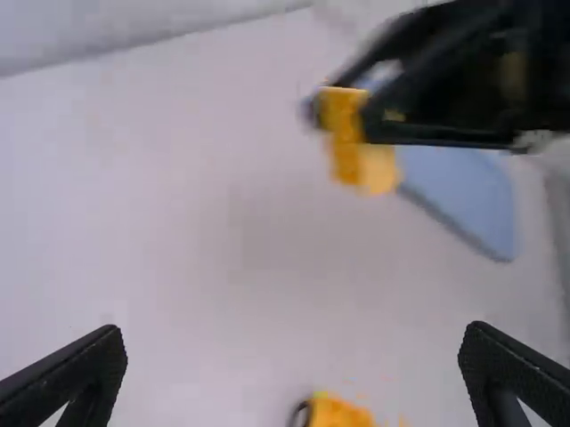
The gap from the gripper tips to the yellow block @ (362, 165) is around nine centimetres.
